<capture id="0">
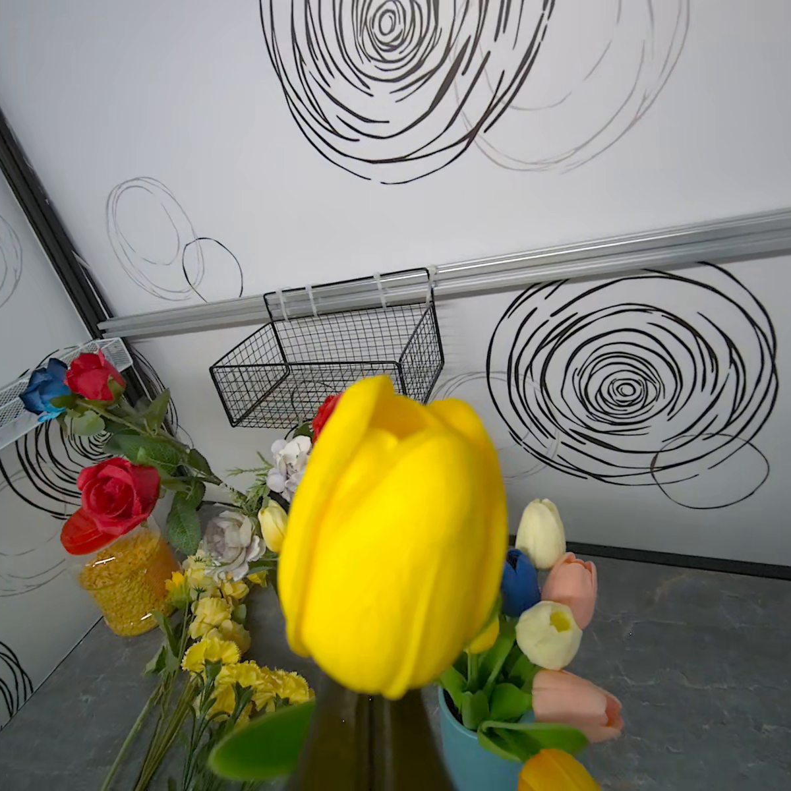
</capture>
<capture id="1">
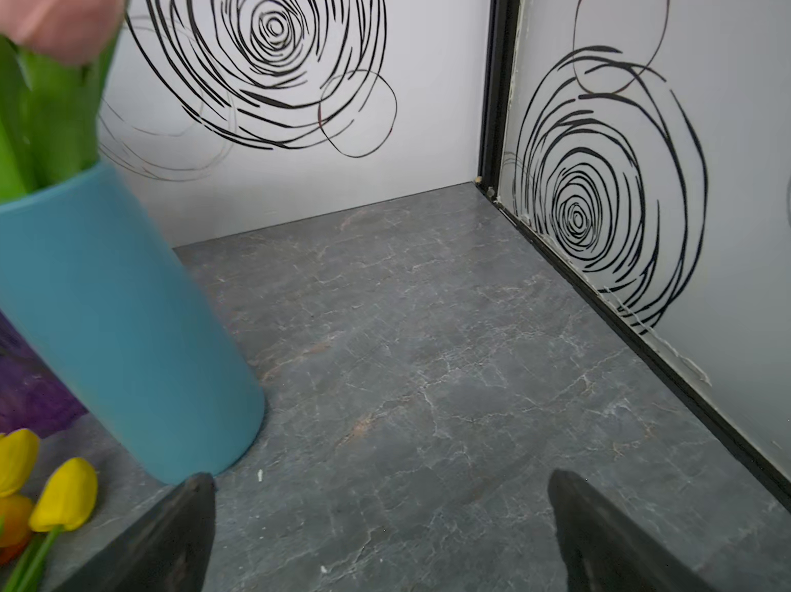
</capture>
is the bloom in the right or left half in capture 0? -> right
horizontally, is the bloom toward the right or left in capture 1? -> left
